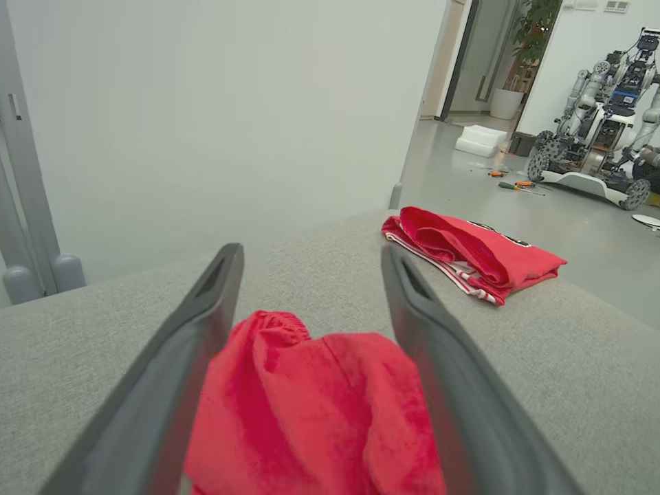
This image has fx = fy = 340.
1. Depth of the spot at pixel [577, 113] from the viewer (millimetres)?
2355mm
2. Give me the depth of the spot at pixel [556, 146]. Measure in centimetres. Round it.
252cm
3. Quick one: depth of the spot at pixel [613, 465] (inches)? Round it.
10in
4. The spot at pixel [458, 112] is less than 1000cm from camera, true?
Yes
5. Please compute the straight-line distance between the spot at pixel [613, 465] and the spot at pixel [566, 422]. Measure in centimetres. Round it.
4cm
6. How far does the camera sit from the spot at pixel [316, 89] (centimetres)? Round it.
75cm
